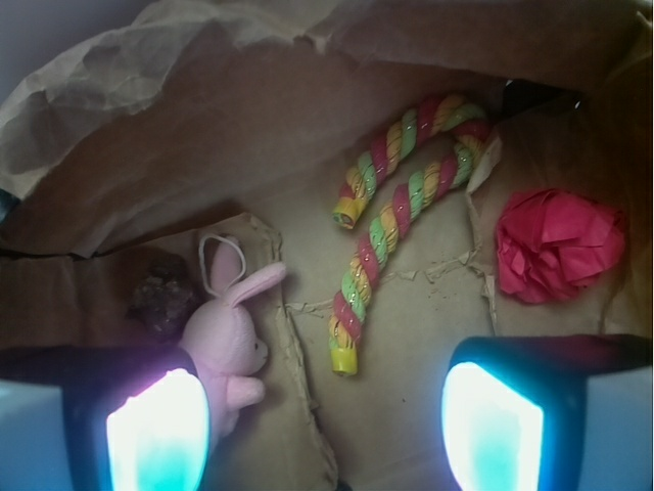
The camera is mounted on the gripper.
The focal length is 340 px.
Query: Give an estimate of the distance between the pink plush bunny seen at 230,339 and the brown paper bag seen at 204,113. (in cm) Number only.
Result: 9.8
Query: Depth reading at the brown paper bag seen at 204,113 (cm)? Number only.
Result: 13.3
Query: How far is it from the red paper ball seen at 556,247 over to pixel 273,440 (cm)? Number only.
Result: 16.4
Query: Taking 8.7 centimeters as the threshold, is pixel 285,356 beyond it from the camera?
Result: Yes
